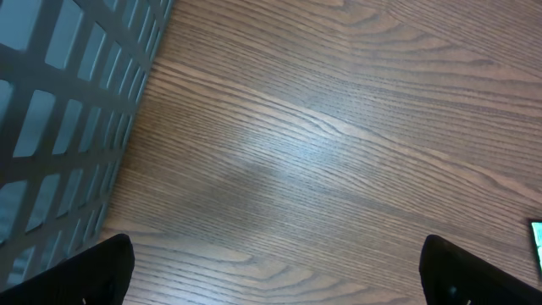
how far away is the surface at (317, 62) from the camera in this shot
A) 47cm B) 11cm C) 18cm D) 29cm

D

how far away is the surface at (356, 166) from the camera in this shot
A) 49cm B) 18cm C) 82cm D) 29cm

D

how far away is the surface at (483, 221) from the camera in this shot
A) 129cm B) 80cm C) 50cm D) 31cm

D

